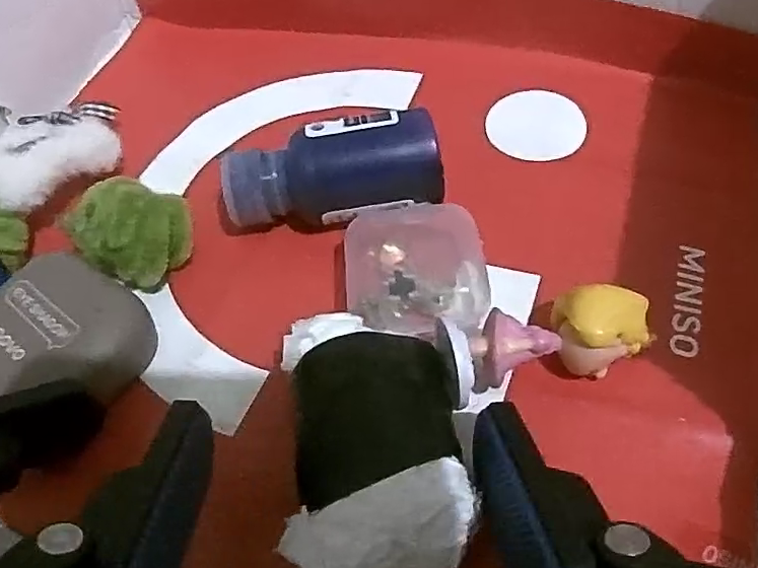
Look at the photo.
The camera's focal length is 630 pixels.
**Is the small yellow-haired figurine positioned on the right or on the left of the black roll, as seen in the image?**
Right

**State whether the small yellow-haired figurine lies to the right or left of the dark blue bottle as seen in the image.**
Right

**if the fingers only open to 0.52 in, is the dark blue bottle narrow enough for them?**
Nope

